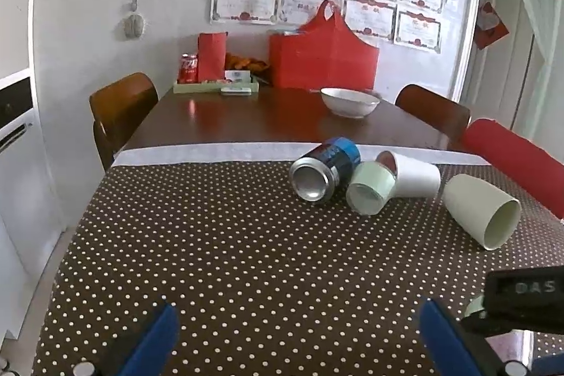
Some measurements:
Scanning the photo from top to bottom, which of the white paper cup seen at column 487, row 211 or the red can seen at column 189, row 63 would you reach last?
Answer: the white paper cup
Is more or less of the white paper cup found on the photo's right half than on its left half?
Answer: more
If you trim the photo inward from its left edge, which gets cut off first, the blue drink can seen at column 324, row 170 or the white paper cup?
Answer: the blue drink can
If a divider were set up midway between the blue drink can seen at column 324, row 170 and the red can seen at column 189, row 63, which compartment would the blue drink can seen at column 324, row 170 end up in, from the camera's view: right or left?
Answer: right
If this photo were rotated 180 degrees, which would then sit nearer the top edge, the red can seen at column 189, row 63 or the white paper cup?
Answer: the white paper cup
